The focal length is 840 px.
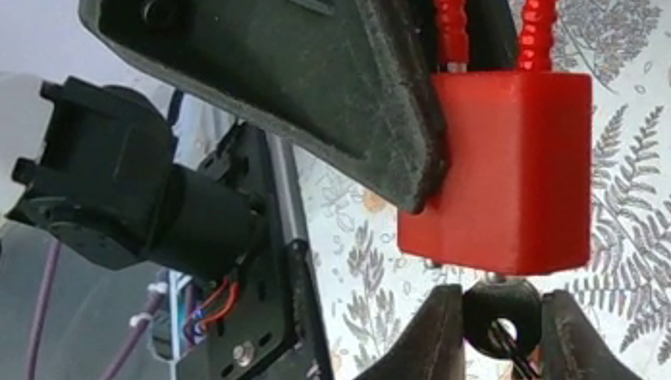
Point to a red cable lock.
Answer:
[494,172]

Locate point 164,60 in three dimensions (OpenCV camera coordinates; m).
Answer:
(-0.032, -0.025, 0.170)

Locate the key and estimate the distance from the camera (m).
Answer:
(504, 307), 0.135 m

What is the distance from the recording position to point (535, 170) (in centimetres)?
12.0

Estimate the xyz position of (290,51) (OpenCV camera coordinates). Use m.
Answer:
(-0.007, -0.025, 0.153)

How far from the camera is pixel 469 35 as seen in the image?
5.84 inches

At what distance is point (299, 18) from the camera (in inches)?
5.92

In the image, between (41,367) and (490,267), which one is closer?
(490,267)

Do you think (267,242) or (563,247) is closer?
(563,247)

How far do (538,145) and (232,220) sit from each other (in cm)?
43.9

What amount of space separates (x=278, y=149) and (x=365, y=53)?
45.2cm

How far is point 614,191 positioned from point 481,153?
0.861ft

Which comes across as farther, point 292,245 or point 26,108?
point 292,245

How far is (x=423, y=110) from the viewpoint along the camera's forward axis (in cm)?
12.9

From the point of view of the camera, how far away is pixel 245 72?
0.16 m

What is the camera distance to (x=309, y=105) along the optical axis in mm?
150

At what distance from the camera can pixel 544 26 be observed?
121mm

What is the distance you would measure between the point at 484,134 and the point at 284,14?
0.159ft

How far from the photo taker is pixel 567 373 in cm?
9.7
